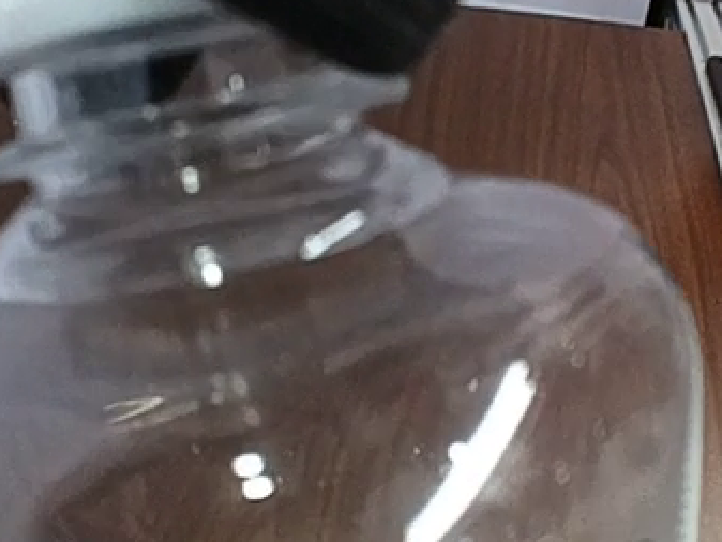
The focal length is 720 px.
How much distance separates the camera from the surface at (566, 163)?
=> about 504 mm
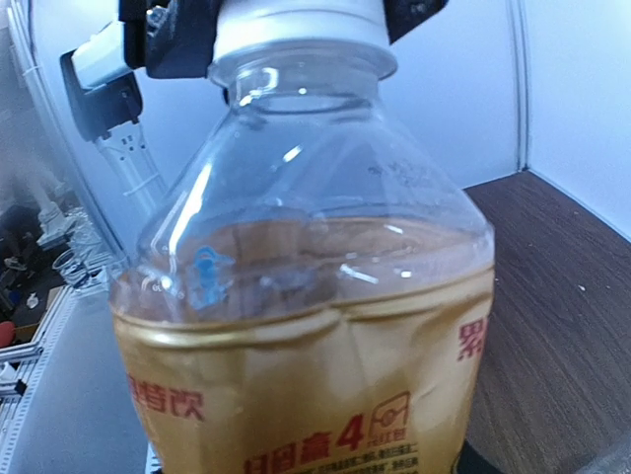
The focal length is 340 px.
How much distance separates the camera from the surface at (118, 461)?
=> about 326 mm
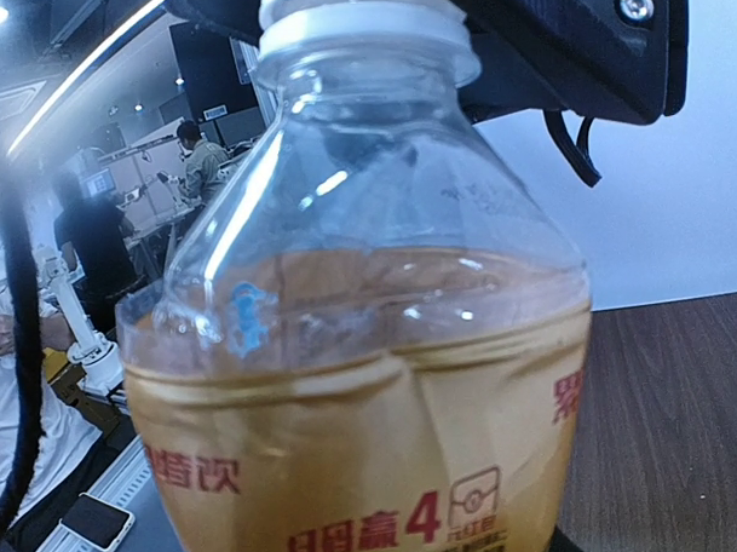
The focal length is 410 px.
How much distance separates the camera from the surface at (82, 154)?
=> about 2955 mm
